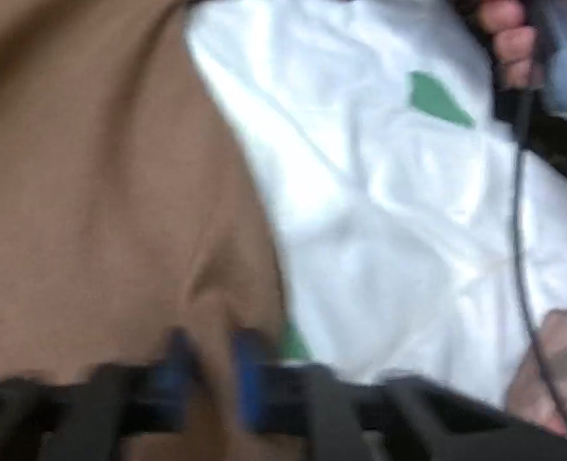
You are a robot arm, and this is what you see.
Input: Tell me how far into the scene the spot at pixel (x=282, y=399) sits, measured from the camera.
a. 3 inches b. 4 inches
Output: b. 4 inches
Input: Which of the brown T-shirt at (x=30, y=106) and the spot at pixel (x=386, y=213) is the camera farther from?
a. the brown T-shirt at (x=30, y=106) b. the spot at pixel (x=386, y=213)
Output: b. the spot at pixel (x=386, y=213)
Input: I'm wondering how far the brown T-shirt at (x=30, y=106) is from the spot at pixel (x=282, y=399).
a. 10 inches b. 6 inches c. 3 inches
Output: b. 6 inches
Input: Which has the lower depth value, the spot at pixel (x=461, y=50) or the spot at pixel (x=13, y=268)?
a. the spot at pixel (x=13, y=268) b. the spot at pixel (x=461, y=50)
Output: a. the spot at pixel (x=13, y=268)
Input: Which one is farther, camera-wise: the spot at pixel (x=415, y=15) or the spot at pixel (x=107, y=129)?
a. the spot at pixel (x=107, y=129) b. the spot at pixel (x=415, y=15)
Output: b. the spot at pixel (x=415, y=15)
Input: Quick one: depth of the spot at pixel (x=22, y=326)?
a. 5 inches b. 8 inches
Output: a. 5 inches
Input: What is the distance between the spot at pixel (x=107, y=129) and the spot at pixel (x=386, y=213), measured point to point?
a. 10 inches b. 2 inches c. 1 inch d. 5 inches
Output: d. 5 inches
